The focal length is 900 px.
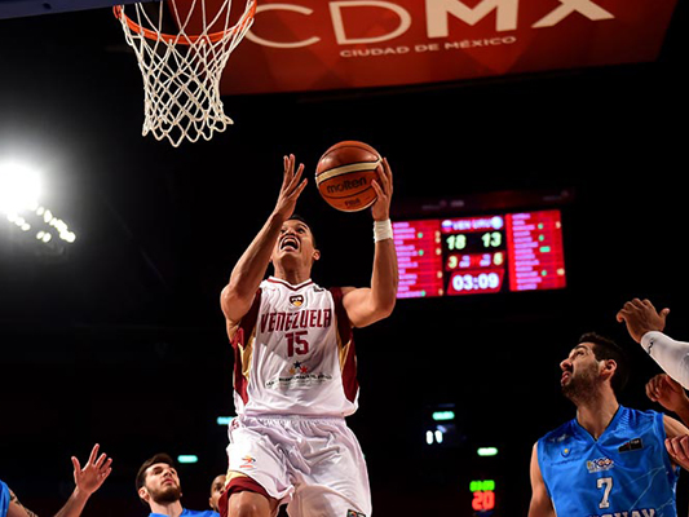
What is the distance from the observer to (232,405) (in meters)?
12.4

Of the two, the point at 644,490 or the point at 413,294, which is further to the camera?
the point at 413,294

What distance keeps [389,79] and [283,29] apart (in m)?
1.38

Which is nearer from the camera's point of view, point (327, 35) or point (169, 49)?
point (169, 49)

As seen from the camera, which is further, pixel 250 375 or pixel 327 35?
pixel 327 35

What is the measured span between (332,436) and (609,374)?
1955 mm

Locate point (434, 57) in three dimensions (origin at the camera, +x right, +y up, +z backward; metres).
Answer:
(0.81, 1.79, -8.05)

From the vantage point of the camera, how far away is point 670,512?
459cm

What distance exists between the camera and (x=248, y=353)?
395 centimetres

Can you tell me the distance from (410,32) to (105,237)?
5.93 meters

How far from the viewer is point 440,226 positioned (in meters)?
9.57

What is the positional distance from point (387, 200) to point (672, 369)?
1.41 metres

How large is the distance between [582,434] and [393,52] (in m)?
4.20

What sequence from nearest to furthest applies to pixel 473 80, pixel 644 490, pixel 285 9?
pixel 644 490
pixel 285 9
pixel 473 80

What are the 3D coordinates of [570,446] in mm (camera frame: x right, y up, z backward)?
(1219, -1014, -4880)

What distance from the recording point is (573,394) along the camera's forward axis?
499 cm

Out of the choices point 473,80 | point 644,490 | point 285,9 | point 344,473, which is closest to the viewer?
point 344,473

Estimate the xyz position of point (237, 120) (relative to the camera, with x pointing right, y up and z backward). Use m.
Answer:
(-1.24, 1.59, -10.39)

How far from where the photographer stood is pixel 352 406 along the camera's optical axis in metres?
3.90

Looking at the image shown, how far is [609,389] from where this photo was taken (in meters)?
5.00

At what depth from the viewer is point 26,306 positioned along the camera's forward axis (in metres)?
12.7

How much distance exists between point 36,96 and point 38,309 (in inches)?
176

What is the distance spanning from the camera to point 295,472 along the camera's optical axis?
360 centimetres
